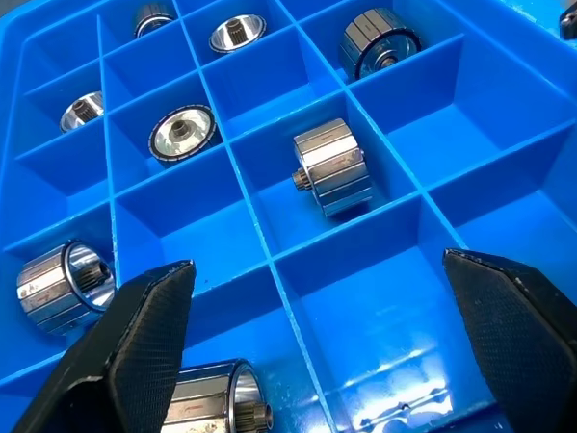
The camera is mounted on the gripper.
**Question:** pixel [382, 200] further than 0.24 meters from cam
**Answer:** Nope.

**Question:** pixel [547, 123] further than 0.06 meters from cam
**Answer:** Yep.

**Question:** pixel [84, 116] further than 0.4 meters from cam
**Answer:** Nope.

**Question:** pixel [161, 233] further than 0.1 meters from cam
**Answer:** Yep.

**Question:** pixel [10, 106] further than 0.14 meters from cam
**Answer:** Yep.

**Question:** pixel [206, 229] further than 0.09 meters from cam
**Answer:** Yep.

